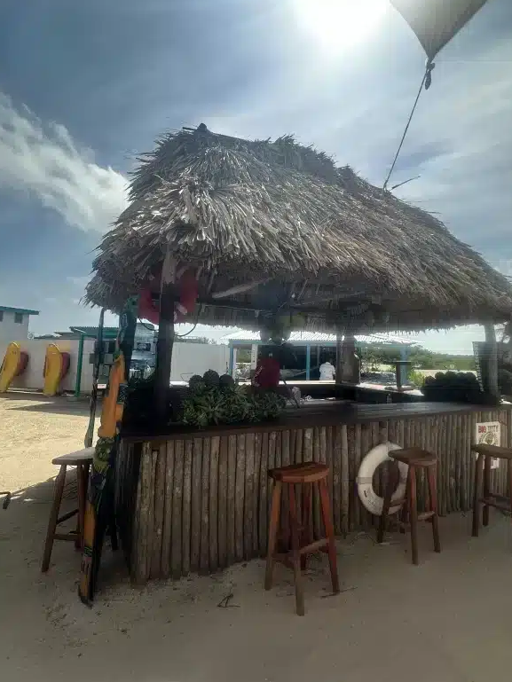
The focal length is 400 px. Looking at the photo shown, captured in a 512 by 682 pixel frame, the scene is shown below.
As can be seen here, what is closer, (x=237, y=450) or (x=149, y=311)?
(x=237, y=450)

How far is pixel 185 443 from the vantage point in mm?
3552

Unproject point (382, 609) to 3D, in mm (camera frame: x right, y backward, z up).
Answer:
(964, -3113, -2011)

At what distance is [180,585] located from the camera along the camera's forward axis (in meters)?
3.45

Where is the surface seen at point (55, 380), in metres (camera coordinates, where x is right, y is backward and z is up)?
(-7.82, -16.34, -1.49)

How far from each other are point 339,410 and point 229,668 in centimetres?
324

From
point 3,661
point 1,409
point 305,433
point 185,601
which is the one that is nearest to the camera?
point 3,661

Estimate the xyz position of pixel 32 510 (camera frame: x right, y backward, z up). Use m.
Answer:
(-2.69, -5.16, -2.03)

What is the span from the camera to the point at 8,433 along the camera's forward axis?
966 cm

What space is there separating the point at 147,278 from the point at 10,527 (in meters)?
3.09

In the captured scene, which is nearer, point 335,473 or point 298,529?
point 298,529

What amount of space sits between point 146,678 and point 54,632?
0.82m

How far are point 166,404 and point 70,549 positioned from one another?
163 centimetres

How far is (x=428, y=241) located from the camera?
5.62 meters

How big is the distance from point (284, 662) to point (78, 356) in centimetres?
1574

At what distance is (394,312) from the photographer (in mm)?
7598

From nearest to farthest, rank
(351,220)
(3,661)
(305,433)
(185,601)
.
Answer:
1. (3,661)
2. (185,601)
3. (305,433)
4. (351,220)

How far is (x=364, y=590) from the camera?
3.37 metres

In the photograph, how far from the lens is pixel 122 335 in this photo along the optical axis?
3831 millimetres

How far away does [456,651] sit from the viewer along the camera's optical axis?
8.81 ft

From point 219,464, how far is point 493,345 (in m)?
4.60

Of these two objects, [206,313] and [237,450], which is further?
[206,313]

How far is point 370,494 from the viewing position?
14.4 ft
